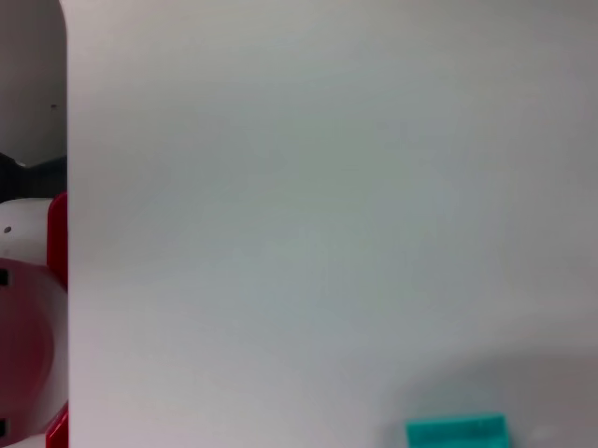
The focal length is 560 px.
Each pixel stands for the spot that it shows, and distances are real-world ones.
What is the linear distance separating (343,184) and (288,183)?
0.02 m

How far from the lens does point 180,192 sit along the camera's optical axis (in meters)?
0.22

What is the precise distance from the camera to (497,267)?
206 mm

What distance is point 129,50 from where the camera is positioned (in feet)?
0.76

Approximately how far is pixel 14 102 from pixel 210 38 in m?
0.69

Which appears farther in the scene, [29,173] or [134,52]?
[29,173]

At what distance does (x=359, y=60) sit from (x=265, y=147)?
0.05 m

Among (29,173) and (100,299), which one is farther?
(29,173)

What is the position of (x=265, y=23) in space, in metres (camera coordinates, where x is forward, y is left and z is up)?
(0.227, 0.016, 0.081)

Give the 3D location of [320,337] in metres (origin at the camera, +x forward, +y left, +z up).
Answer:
(0.212, -0.006, -0.041)

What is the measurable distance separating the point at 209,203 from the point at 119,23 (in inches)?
3.38

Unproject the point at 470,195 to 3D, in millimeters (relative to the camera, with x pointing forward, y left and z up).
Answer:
(207, -60, 11)

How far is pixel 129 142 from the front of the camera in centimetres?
22.7

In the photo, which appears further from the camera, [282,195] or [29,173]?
[29,173]

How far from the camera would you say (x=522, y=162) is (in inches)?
8.12

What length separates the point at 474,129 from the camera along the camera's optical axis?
21.0 centimetres

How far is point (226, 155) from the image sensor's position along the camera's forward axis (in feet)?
0.72

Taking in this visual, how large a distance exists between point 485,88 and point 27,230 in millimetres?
726

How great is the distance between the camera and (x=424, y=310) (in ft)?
0.68

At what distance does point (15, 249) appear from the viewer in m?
0.76

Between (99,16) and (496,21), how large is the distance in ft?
0.52
